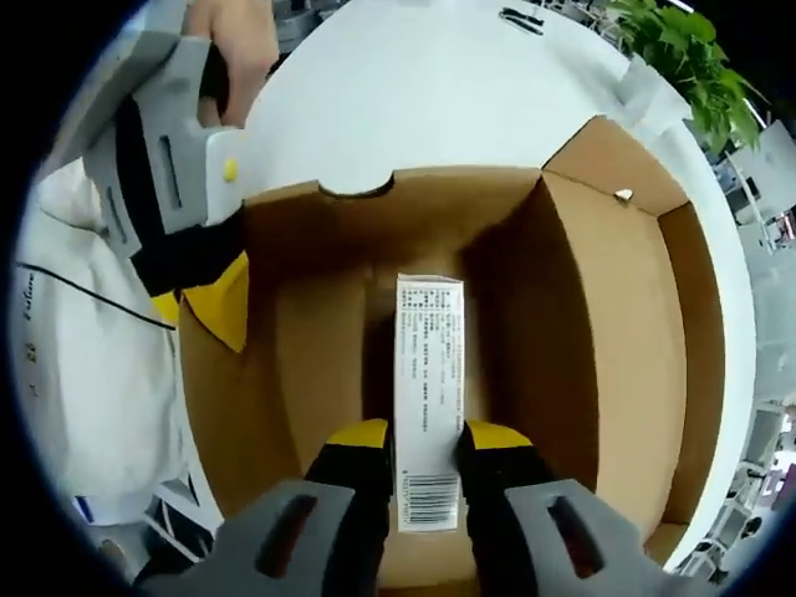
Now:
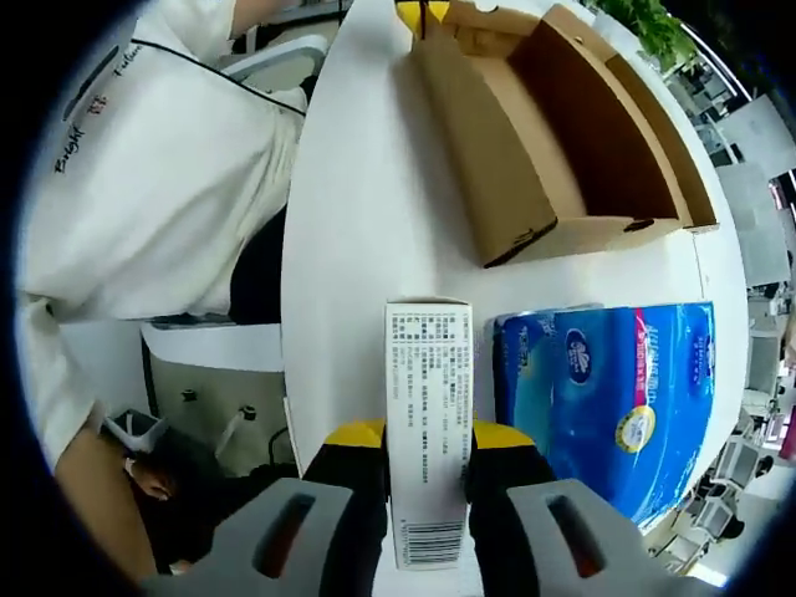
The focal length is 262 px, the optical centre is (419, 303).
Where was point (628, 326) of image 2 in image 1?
moved
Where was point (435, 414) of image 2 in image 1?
moved
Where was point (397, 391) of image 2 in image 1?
moved
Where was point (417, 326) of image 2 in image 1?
moved
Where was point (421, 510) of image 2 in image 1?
moved
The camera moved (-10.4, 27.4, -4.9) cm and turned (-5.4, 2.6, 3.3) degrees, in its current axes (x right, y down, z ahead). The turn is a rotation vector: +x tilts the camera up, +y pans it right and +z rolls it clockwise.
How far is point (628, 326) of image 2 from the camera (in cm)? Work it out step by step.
Match in image 1: it moved, so can't triangulate
Depth ≈ 7.0 cm
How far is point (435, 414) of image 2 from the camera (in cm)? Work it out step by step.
Match in image 1: it moved, so can't triangulate
Depth ≈ 7.6 cm
